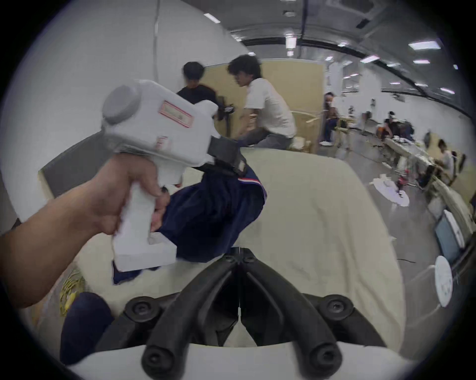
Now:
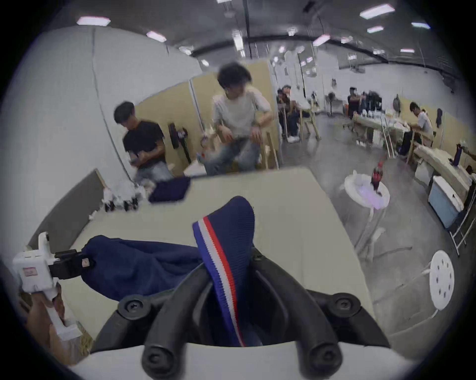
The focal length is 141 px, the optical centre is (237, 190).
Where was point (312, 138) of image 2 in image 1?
[342, 148]
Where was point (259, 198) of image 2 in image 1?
[307, 170]
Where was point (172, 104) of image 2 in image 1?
[225, 79]
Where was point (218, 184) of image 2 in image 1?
[266, 154]
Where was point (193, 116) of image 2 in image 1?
[242, 95]
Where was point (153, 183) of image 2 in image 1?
hidden
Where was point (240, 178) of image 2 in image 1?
[287, 154]
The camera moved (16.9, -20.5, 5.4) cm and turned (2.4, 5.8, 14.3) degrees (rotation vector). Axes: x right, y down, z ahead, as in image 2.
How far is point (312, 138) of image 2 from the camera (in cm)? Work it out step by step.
Same point in image 1: (342, 148)
Lens distortion: too large to triangulate
Estimated depth ≈ 284.8 cm
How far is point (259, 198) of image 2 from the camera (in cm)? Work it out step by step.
Same point in image 1: (307, 170)
Lens distortion: too large to triangulate
Estimated depth ≈ 71.6 cm
